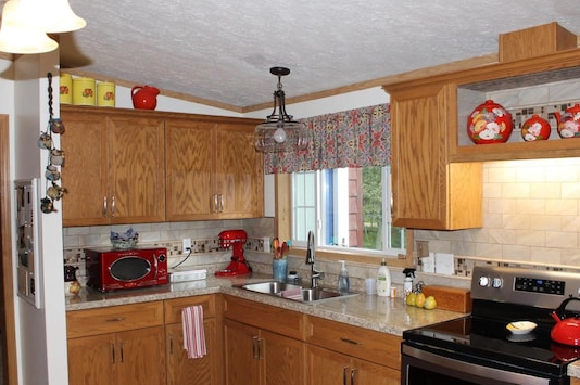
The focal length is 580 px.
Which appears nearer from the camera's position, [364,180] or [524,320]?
[524,320]

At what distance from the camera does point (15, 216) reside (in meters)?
3.77

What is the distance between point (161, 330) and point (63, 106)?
1.61m

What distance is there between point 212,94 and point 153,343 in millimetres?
1903

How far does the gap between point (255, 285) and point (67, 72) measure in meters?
2.02

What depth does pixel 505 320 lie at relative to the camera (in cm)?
293

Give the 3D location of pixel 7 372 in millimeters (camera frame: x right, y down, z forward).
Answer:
(-1940, 1236, 3888)

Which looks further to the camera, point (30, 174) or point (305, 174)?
point (305, 174)

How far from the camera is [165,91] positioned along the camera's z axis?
4457 millimetres

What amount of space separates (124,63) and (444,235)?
2315mm

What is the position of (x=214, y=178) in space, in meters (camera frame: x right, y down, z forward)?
(-0.58, -0.11, 4.39)

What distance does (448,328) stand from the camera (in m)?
2.80

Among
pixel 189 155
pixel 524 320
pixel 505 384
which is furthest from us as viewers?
pixel 189 155

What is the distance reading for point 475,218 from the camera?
10.4 ft

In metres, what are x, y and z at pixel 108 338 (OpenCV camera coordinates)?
(-1.16, 0.93, 3.62)

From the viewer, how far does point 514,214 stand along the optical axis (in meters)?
3.07

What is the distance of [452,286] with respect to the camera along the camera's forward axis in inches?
130

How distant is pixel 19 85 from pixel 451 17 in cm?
273

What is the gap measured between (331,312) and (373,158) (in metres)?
1.05

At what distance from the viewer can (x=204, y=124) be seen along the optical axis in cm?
434

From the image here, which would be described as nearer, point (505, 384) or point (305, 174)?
point (505, 384)

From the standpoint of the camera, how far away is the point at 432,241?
3437 mm

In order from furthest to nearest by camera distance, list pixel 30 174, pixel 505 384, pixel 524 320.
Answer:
pixel 30 174, pixel 524 320, pixel 505 384
